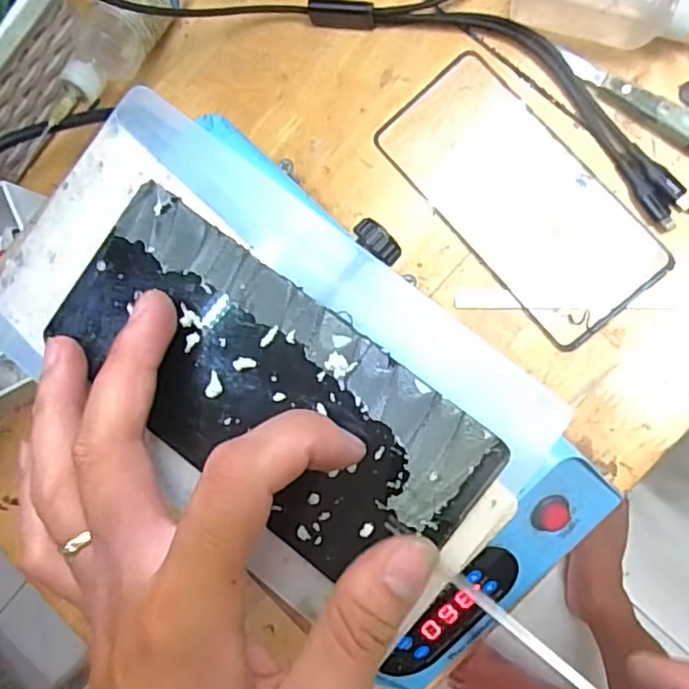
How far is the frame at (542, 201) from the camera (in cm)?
32.2
